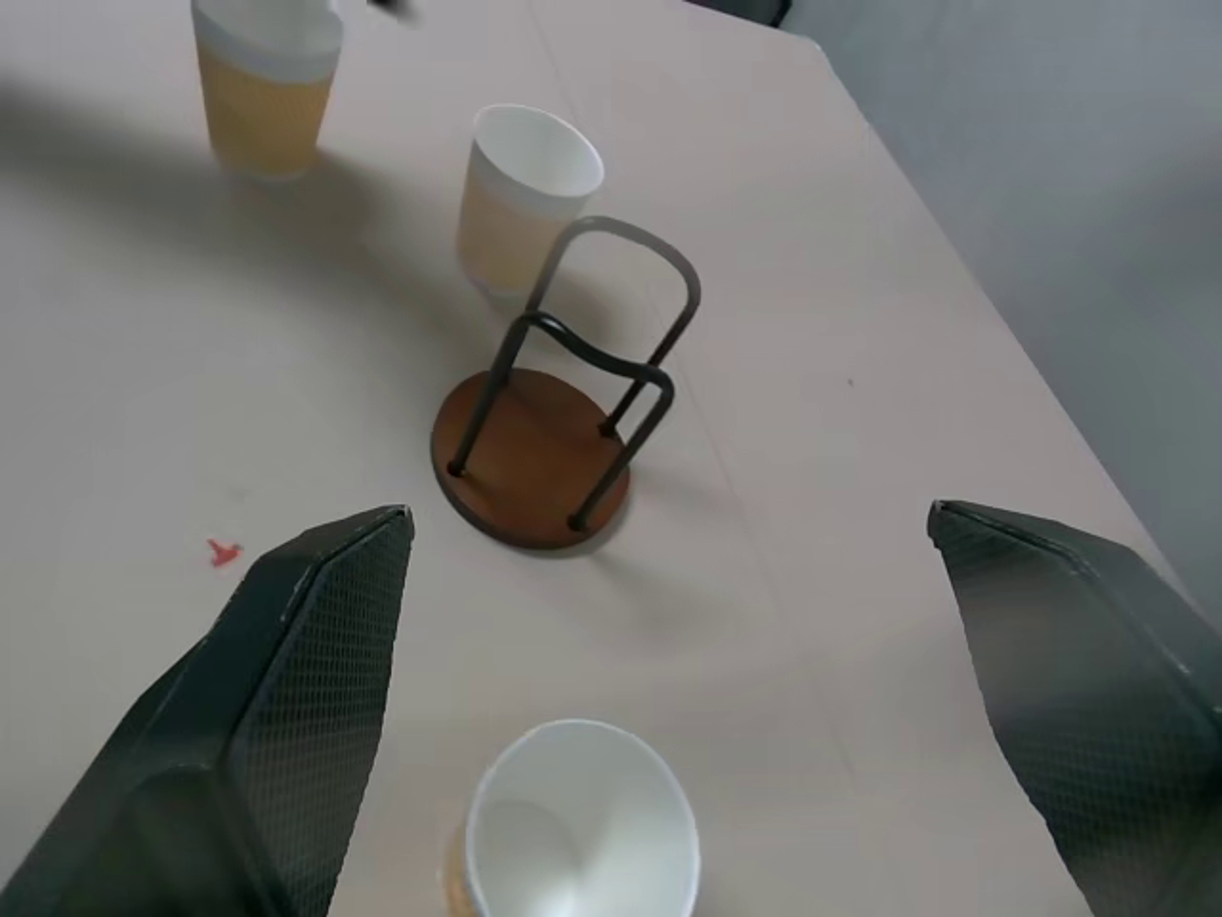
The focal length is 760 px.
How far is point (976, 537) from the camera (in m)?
0.091
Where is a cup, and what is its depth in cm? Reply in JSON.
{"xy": [499, 249], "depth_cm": 40.9}
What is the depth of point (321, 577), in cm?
7.4
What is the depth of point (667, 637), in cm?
36.1
